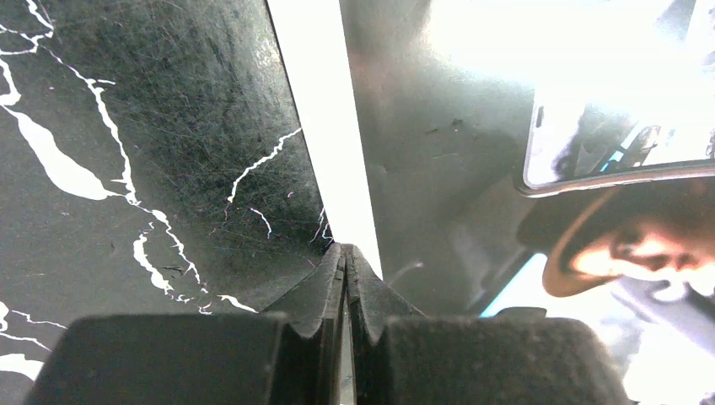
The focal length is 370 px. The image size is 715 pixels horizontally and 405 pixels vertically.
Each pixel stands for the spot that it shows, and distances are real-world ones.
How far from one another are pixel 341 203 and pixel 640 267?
0.542 ft

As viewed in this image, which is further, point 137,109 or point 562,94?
point 562,94

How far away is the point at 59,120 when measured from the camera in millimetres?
82

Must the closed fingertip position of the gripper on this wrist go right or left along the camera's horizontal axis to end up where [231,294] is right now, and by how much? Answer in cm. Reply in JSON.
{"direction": "left", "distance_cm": 4.3}

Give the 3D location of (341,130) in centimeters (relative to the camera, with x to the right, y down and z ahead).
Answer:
(-0.3, -2.3, 11.3)

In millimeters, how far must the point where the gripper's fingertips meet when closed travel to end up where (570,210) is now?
100

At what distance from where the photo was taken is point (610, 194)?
0.156 m

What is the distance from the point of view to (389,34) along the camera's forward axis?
9.9cm

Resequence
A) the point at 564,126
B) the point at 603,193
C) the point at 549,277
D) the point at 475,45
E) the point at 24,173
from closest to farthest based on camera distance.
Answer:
1. the point at 24,173
2. the point at 475,45
3. the point at 564,126
4. the point at 603,193
5. the point at 549,277

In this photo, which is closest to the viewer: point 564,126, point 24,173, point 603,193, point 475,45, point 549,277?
point 24,173

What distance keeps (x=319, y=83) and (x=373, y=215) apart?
0.183ft

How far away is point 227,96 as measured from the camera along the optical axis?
0.309 feet

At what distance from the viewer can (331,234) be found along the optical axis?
141 millimetres

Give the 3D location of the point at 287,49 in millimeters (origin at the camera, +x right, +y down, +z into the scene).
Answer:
(-16, -40, 93)

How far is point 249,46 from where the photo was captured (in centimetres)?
8.9

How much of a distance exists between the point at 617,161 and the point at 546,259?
0.054 metres

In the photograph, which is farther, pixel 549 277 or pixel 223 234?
pixel 549 277

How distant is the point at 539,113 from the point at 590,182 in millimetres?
47

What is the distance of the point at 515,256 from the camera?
0.170m

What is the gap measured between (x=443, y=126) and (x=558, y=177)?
60 mm

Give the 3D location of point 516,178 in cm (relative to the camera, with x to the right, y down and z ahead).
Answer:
(6.5, -1.1, 14.3)

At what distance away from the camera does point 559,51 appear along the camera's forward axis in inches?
4.46

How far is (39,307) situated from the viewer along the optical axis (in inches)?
4.25

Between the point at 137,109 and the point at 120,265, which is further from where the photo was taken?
the point at 120,265

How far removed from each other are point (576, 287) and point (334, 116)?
0.535ft

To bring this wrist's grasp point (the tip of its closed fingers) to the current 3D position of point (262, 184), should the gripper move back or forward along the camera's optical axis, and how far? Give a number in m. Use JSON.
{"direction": "back", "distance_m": 0.035}

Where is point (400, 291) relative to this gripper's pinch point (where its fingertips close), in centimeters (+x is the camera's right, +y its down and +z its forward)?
(2.6, 2.2, 2.1)
